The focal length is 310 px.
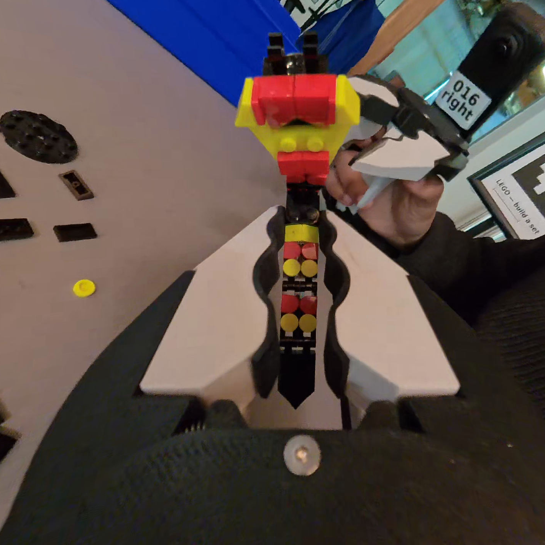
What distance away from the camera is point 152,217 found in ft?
0.664

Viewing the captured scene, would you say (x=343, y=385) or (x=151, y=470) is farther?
(x=343, y=385)

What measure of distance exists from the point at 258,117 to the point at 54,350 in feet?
0.392

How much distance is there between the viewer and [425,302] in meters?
0.082

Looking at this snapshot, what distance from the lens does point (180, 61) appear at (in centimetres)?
33.4

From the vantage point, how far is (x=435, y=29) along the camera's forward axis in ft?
13.818

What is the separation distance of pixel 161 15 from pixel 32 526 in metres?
0.386

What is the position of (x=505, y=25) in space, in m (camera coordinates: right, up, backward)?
(0.157, 0.167, -0.177)

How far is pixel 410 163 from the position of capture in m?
0.170

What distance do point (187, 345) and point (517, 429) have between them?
70 millimetres

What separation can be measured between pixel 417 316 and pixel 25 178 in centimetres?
18.4

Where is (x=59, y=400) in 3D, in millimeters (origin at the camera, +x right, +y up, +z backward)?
(-77, -46, -129)

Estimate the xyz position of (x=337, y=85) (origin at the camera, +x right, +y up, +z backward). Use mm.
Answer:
(20, 58, -88)

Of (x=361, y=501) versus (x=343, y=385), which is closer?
(x=361, y=501)

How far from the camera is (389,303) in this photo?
8.3cm

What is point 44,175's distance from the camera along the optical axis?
0.166 meters

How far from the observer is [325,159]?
10.8 centimetres

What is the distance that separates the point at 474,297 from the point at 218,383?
1.238 ft

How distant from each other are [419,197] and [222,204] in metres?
0.168

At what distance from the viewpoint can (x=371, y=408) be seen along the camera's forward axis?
0.200ft
